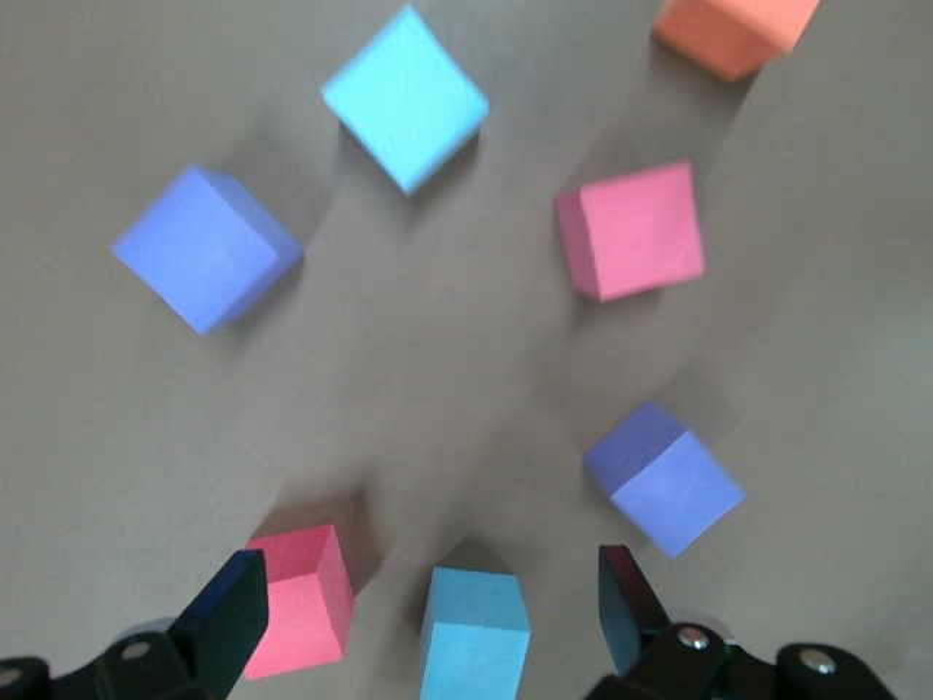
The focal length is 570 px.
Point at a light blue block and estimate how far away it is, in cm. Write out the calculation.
Location: (403, 95)
Edges: (360, 142), (452, 61)
Span in pixels = √((452 - 360)² + (142 - 61)²) = 123 px
Actual span ≈ 5.9 cm
Depth = focal length · actual span / span in pixels = 570 · 5.9 / 123 = 27.3 cm
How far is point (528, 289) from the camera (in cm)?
35.9
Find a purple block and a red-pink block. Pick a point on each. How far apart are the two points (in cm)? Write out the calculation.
Purple block: pixel (652, 467), depth ≈ 32.9 cm
Red-pink block: pixel (630, 226), depth ≈ 29.6 cm
Difference in the image plane ≈ 13.5 cm
Depth difference = 32.9 - 29.6 = 3.3 cm
Distance = √(difference in the image plane² + depth difference²) = √(13.5² + 3.3²) = 13.9 cm
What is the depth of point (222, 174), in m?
0.313
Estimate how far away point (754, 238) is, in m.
0.363
